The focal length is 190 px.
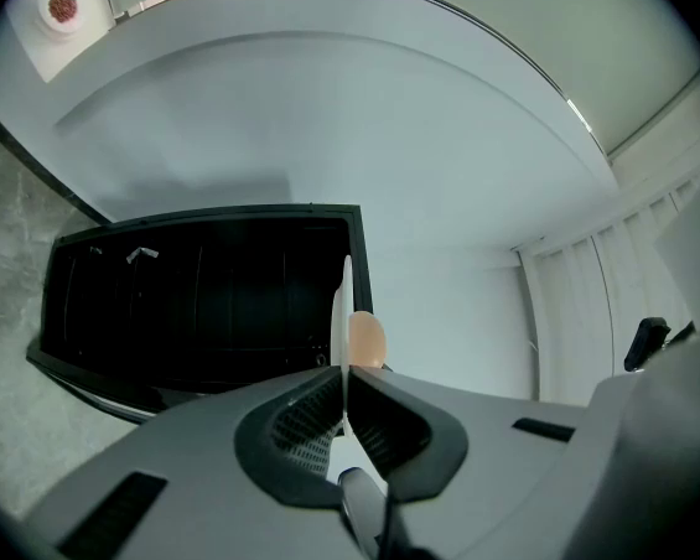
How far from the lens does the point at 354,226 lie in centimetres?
39.8

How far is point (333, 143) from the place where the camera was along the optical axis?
40.6cm

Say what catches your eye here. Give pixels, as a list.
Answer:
- plate [342,293]
- egg [367,338]

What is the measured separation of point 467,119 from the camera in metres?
0.327

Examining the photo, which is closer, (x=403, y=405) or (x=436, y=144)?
(x=403, y=405)

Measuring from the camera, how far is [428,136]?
38.8 cm

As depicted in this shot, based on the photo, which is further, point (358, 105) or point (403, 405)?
point (358, 105)

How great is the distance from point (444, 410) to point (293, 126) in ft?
1.732

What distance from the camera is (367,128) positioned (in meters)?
0.371

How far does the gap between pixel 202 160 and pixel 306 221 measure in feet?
1.232

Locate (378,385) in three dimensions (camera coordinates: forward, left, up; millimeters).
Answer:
(79, -13, -49)

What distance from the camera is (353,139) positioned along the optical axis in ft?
1.308

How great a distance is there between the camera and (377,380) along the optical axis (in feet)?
0.274

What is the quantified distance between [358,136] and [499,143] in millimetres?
403

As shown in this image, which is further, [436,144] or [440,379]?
[440,379]

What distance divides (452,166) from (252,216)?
574mm

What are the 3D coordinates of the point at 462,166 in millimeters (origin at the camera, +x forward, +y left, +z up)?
(473, -348, 347)

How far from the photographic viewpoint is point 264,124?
0.332 m
